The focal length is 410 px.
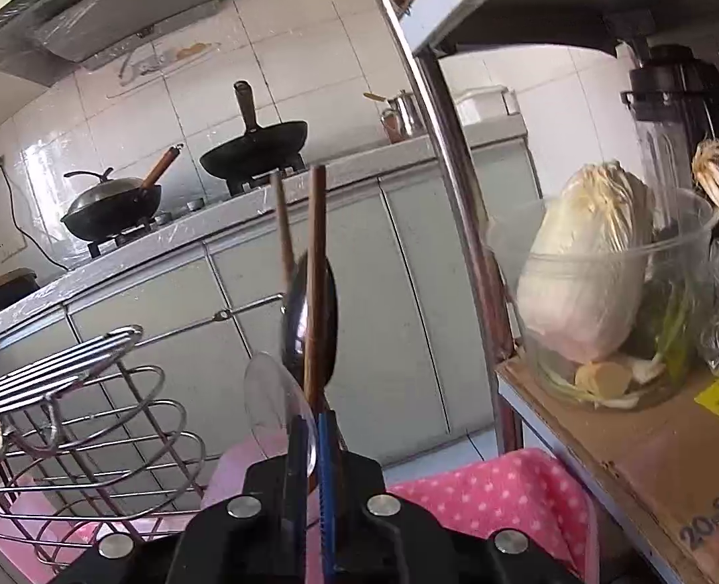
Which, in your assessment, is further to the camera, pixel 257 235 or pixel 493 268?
pixel 257 235

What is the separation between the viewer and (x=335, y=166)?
2.732ft

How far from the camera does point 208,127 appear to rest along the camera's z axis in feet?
4.214

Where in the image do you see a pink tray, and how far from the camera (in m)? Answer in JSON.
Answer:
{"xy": [7, 521], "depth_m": 0.166}

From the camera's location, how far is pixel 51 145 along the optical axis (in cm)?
117.9

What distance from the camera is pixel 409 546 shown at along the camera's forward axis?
65 millimetres

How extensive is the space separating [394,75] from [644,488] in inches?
56.81

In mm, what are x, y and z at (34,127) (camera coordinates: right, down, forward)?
(-1228, -676, 1142)

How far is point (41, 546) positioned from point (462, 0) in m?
0.483

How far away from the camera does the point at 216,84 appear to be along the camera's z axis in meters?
1.254

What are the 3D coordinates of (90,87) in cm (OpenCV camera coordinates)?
(-96.3, -79.0, 115.9)

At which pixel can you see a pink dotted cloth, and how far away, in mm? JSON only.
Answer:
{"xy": [497, 481], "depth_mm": 299}

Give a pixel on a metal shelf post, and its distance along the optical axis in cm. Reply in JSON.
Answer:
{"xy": [450, 145], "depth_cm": 40.1}

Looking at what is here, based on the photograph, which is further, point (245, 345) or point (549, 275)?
point (245, 345)

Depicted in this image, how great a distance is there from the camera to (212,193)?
133.9 cm

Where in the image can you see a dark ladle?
(299,320)

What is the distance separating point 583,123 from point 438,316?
541mm

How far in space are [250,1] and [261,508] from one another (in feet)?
5.291

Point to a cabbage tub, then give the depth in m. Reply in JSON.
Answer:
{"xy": [597, 293], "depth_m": 0.284}

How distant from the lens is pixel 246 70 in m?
1.260

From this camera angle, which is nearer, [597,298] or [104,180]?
[597,298]

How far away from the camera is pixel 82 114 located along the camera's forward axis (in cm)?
117.8
